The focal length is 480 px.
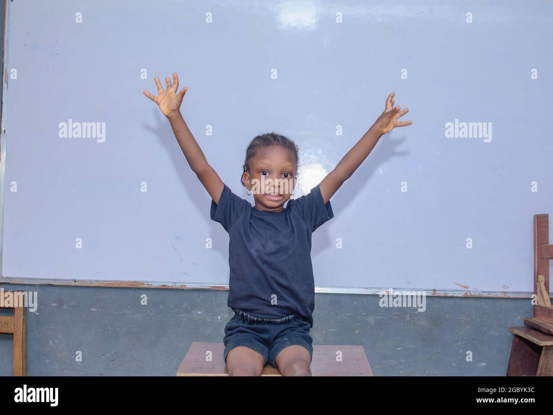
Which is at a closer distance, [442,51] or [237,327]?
[237,327]

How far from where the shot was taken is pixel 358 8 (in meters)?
2.42

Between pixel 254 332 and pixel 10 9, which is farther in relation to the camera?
pixel 10 9

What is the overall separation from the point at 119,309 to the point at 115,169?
0.72 metres

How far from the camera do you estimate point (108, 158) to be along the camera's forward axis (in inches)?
97.5

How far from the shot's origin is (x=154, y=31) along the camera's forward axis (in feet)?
8.10

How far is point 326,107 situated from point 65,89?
1.36m

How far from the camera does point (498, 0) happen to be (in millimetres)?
2417

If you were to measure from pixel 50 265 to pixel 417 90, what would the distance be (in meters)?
2.07

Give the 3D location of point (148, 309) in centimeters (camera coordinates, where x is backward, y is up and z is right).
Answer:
(-246, -52, -65)

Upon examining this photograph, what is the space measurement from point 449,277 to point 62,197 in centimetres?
201

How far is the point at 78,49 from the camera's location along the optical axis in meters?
2.50

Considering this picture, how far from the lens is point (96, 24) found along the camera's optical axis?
249 cm

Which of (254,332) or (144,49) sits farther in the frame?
(144,49)

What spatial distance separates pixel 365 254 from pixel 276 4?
1331 mm

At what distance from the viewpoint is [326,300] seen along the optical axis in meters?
2.42

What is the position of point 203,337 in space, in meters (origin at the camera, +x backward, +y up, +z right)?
(-2.44, -0.66, -0.37)

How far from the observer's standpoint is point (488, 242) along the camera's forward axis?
94.5 inches

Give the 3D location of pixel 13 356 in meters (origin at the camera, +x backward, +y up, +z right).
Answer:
(-2.57, -0.79, -1.41)

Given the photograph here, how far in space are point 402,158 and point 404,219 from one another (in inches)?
12.1

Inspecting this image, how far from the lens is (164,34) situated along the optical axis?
246cm
